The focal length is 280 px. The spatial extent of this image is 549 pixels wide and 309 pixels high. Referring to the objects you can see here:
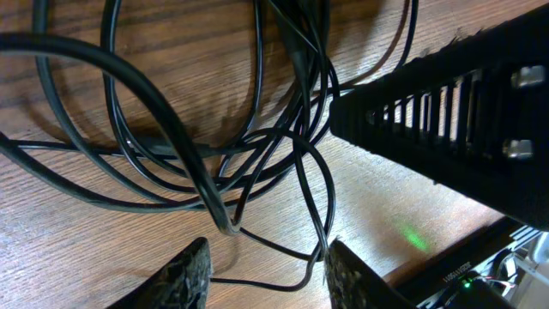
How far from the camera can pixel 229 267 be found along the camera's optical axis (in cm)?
20.2

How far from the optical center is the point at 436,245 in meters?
0.332

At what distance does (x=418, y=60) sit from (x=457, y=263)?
0.354 m

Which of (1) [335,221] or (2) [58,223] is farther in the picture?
(1) [335,221]

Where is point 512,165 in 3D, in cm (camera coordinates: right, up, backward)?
(7.3, -0.3, -8.5)

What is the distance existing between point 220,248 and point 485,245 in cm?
36.0

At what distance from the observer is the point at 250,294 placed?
22.7 cm

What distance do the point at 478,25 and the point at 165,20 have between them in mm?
203

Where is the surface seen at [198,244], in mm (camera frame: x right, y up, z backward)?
(-24, -27, -86)

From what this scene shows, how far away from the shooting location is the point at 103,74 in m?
0.112

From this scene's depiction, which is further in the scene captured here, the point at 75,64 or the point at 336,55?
the point at 336,55

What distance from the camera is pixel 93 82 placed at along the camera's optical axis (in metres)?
0.115

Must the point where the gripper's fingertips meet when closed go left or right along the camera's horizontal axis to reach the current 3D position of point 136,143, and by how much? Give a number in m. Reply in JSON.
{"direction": "left", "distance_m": 0.062}

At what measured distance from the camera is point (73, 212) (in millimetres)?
137

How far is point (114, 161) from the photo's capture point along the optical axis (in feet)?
0.438

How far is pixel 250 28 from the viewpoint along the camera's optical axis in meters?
0.131

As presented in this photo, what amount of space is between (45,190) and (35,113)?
0.123 ft

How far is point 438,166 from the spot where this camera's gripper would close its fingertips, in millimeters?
66

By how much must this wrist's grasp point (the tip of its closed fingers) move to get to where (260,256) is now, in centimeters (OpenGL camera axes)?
(-1.0, -4.2, -11.4)

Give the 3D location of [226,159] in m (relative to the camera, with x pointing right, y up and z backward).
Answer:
(-0.027, -0.002, -0.153)

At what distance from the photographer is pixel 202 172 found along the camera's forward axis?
75mm

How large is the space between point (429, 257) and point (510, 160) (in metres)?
0.310

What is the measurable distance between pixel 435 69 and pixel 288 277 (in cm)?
20.2

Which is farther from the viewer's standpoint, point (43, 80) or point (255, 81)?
point (255, 81)

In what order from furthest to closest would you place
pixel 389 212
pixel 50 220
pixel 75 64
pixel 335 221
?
pixel 389 212
pixel 335 221
pixel 50 220
pixel 75 64

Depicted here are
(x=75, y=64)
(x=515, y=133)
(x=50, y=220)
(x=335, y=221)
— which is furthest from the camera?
(x=335, y=221)

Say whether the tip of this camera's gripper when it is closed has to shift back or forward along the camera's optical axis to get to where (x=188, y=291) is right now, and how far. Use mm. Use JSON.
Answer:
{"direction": "back", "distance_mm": 28}
